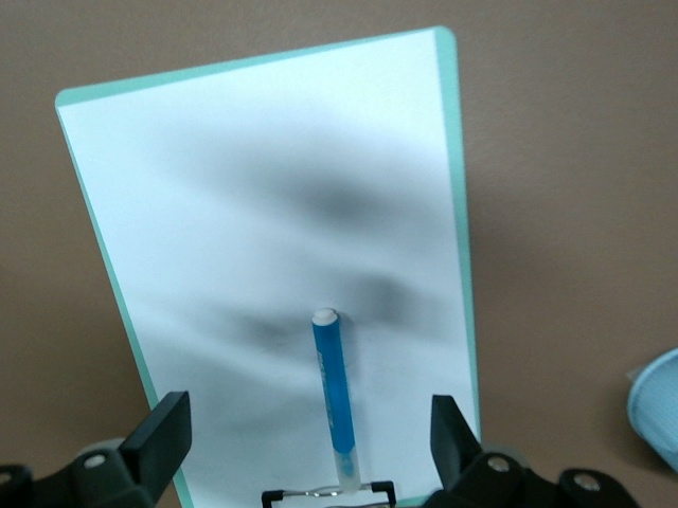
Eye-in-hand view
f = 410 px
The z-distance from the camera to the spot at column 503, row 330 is 26 cm.
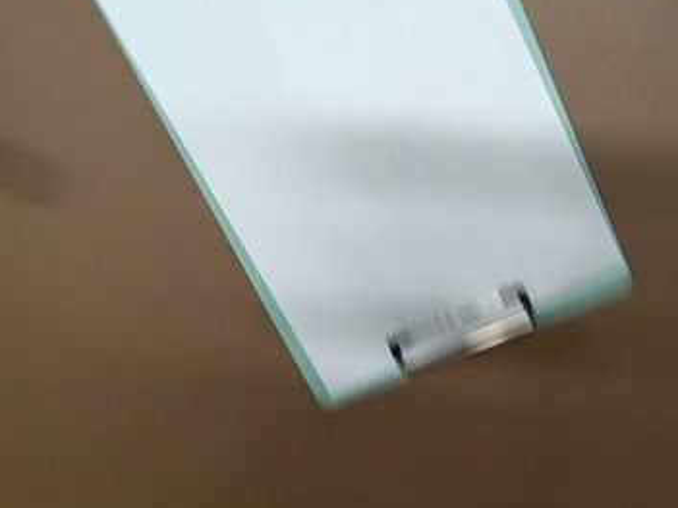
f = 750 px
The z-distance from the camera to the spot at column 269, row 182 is 48 cm.
